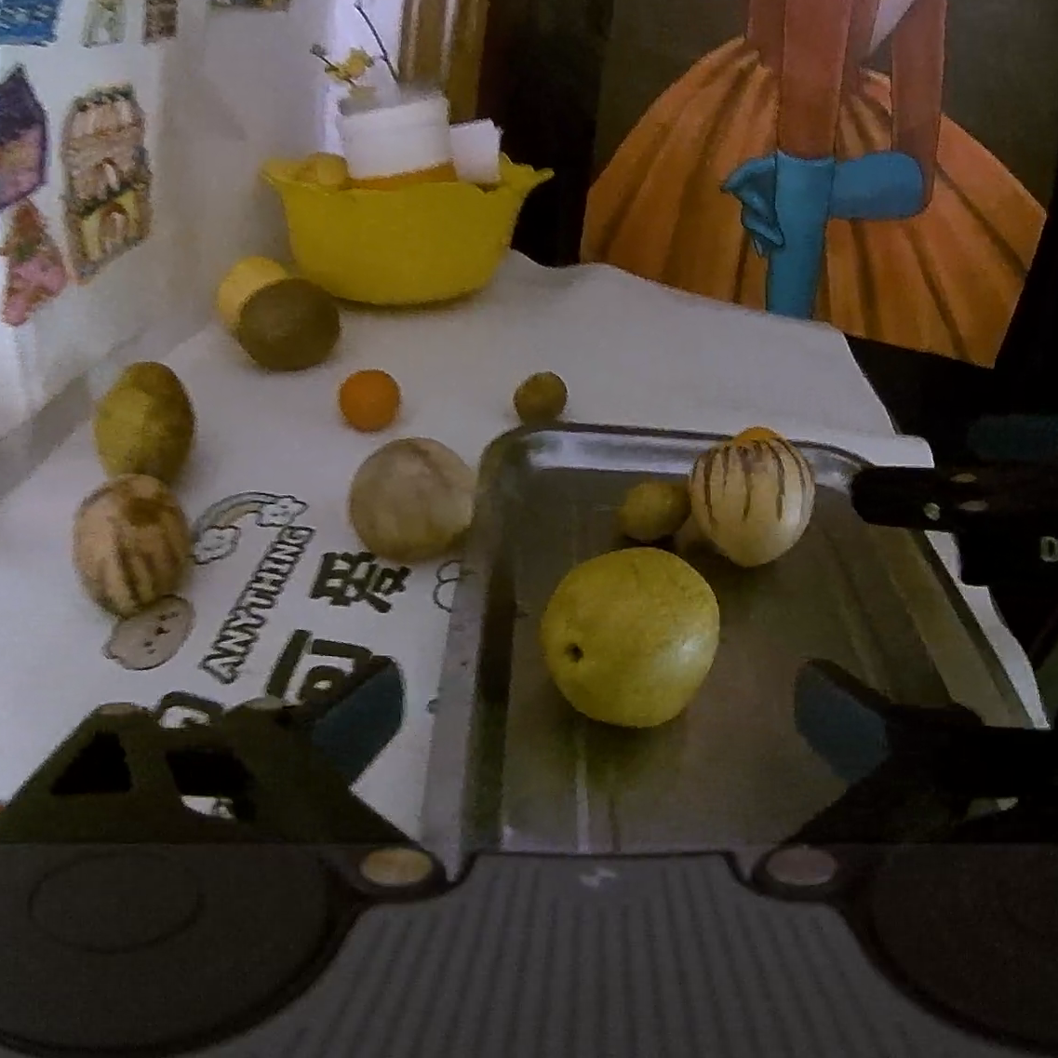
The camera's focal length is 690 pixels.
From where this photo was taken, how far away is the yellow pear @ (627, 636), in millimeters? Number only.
185

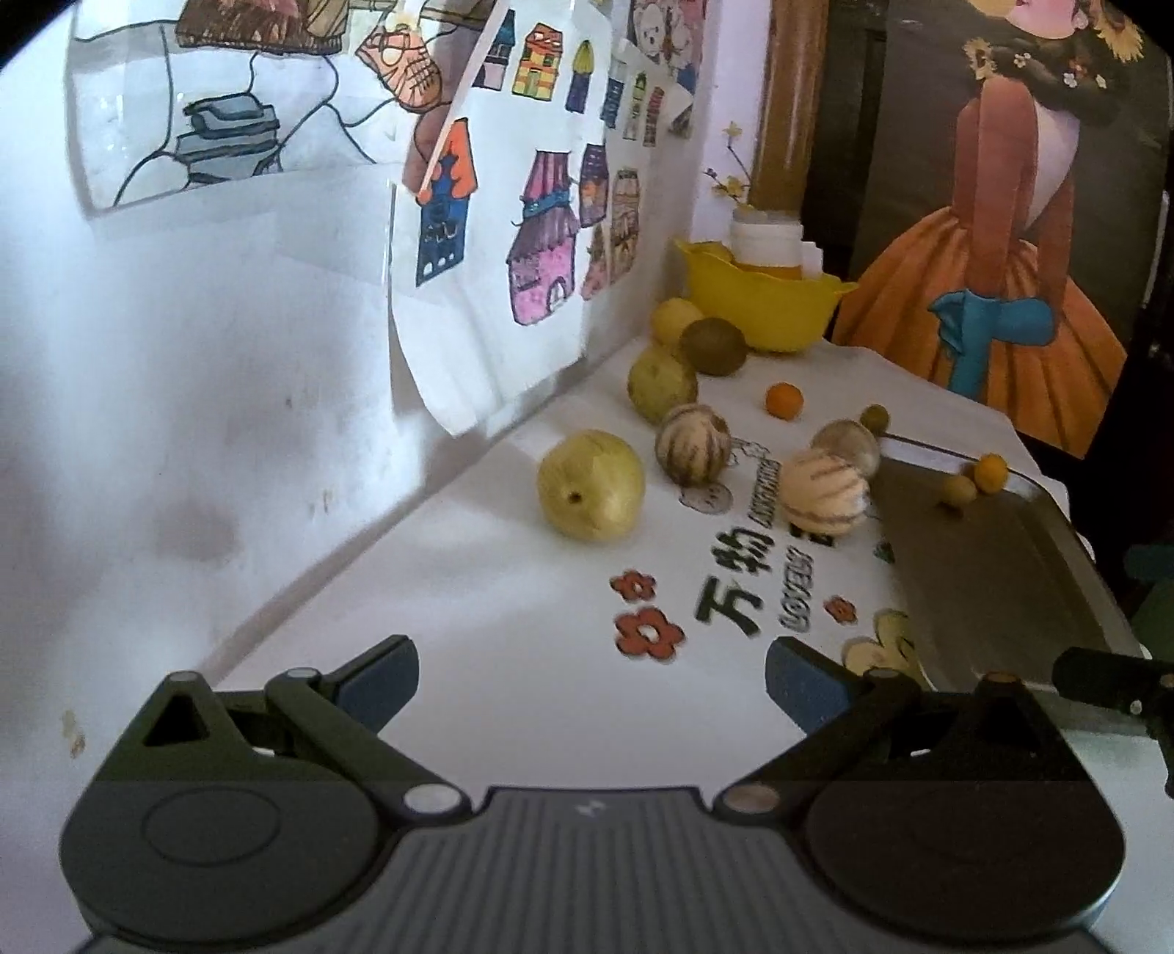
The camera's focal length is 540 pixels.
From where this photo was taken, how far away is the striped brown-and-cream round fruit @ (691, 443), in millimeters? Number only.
314

